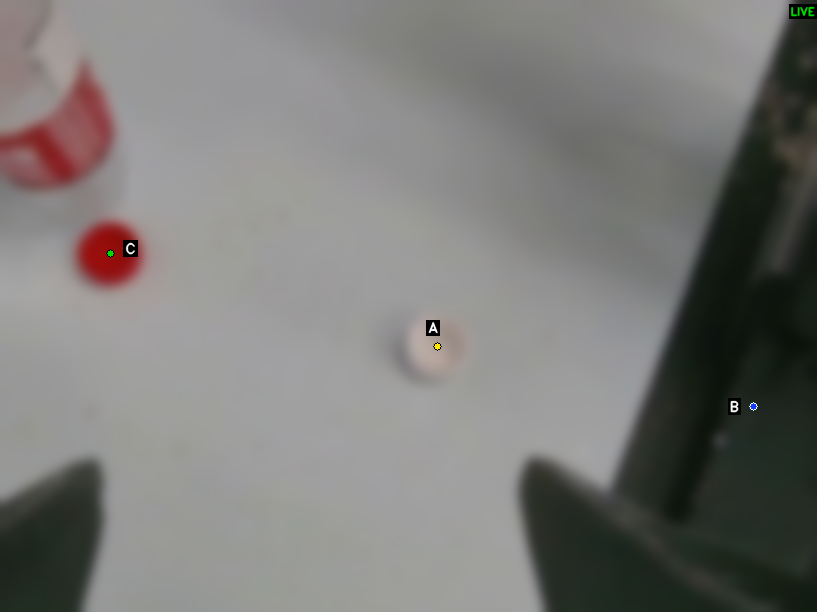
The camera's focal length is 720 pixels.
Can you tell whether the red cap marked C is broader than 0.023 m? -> yep
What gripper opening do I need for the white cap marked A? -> Best guess: 0.032 m.
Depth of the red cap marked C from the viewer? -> The camera is 0.376 m from the red cap marked C.
